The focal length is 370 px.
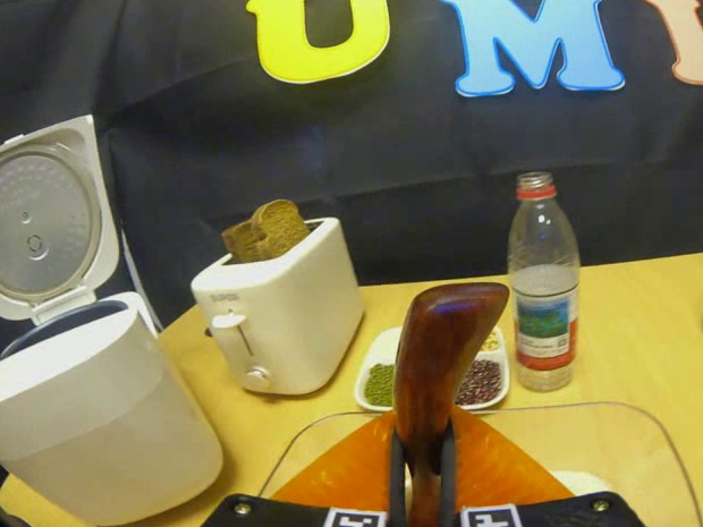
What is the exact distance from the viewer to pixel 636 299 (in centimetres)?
38.8

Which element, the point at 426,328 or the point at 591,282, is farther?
the point at 591,282

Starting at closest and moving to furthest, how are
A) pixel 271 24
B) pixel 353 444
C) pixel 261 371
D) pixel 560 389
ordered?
pixel 353 444, pixel 560 389, pixel 261 371, pixel 271 24

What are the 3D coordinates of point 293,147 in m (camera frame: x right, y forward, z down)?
(-0.126, 0.704, -0.262)

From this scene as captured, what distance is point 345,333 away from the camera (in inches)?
17.37

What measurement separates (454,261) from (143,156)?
807mm

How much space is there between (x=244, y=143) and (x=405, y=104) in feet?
1.149

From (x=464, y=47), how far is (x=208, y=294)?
626 mm

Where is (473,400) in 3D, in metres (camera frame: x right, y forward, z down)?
(0.109, 0.306, 0.147)

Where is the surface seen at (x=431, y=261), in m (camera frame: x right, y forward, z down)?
(0.156, 0.707, -0.005)

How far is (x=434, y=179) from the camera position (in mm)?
648

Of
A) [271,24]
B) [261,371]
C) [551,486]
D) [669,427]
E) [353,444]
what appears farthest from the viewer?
[271,24]

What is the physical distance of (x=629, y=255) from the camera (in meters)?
0.565

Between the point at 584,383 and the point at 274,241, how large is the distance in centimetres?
36.1

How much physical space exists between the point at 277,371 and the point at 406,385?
29.5 centimetres

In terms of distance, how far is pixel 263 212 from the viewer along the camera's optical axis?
15.38 inches

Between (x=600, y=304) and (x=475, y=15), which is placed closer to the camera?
(x=600, y=304)

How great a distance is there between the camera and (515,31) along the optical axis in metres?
0.499

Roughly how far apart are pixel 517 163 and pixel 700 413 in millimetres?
547

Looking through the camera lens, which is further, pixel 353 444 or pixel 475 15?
pixel 475 15

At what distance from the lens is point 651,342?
0.299m

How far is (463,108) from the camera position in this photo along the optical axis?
0.585 m

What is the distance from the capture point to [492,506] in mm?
70
